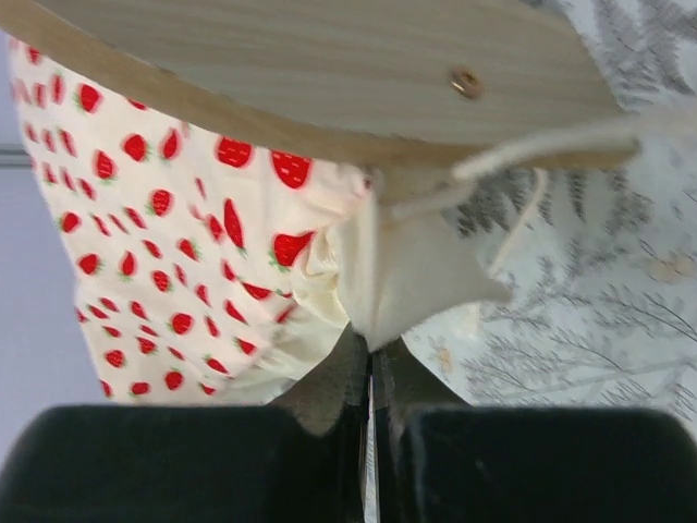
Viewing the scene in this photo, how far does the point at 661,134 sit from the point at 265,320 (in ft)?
0.69

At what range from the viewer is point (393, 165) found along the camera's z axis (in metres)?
0.13

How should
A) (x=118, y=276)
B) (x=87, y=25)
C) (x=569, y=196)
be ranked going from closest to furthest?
(x=87, y=25) → (x=569, y=196) → (x=118, y=276)

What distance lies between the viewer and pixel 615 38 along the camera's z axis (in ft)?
0.65

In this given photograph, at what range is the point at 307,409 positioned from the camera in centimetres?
7.6

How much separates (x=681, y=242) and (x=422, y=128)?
5.19 inches

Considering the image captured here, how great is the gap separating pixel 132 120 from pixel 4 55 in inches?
17.85

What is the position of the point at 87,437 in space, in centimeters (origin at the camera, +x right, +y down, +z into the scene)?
(-1.8, 1.2, 3.3)

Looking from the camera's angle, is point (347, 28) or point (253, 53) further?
point (347, 28)

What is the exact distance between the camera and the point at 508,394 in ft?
0.88

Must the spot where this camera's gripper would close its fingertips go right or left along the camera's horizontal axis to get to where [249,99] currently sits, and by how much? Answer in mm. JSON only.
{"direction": "left", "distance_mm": 29}

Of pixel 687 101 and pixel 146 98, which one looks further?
pixel 687 101

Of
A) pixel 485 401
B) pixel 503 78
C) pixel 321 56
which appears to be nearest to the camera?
pixel 321 56

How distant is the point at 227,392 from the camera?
1.228ft

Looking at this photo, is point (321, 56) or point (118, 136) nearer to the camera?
point (321, 56)

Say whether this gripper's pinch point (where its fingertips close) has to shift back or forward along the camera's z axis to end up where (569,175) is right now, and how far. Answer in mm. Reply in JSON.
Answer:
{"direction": "forward", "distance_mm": 75}

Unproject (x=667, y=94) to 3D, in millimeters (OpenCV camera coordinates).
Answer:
(129, -68, 183)

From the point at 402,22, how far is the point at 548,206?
13.1cm

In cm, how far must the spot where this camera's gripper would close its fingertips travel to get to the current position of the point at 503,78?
9.6

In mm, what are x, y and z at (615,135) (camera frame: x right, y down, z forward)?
(108, -51, 185)

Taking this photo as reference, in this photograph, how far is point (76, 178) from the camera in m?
0.32

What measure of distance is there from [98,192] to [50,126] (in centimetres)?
5.4

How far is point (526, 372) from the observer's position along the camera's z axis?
0.840 feet

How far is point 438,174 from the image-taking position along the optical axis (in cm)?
14.2

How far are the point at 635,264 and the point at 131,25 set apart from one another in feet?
0.67

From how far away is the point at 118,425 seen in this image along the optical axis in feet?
0.11

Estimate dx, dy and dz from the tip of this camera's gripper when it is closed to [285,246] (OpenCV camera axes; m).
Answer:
(-0.031, -0.025, 0.029)
